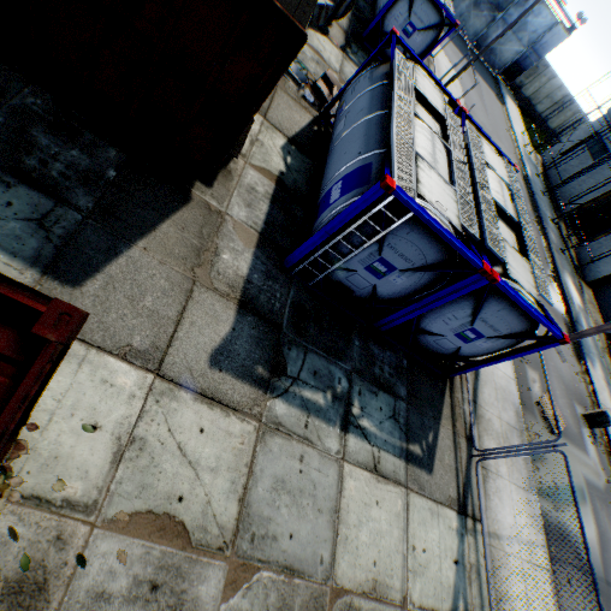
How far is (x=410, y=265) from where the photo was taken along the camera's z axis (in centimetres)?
799

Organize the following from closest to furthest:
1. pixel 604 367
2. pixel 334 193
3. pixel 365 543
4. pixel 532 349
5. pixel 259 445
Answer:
pixel 259 445
pixel 365 543
pixel 334 193
pixel 532 349
pixel 604 367

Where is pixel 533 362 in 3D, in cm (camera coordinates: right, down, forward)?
(911, 233, 1625)

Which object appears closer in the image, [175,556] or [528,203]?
[175,556]

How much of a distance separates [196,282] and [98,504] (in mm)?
3832

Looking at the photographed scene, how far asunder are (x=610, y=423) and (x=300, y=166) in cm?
1621

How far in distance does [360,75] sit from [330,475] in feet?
34.7

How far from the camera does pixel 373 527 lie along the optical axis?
7.27 meters

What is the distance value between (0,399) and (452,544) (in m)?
9.32

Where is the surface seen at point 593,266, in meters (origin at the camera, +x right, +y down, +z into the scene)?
(19.08, -2.54, 27.49)

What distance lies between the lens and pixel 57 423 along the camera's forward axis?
464 cm

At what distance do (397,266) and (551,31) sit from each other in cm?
4212

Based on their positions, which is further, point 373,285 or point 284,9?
point 373,285

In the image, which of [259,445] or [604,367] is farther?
[604,367]

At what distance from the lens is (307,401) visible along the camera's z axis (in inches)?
295

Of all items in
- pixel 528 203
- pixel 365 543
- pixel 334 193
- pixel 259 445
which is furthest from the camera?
pixel 528 203

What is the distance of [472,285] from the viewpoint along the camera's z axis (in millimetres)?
8169

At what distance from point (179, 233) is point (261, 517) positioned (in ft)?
16.9

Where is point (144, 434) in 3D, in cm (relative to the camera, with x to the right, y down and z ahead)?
(-231, 186, 528)

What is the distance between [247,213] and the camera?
861 centimetres

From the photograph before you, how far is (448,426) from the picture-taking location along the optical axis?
33.5 ft

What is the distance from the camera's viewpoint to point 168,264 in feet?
22.1

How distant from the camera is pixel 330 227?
7.48 meters
